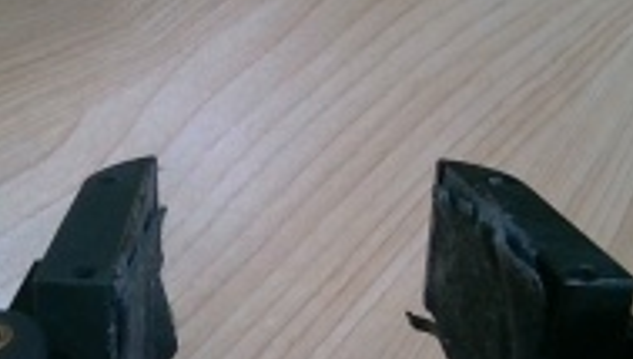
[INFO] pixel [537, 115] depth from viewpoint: 242 mm
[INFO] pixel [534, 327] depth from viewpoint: 80 mm
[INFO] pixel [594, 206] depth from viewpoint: 232 mm
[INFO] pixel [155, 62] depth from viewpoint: 182 mm
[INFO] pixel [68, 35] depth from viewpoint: 174 mm
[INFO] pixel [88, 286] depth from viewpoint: 71 mm
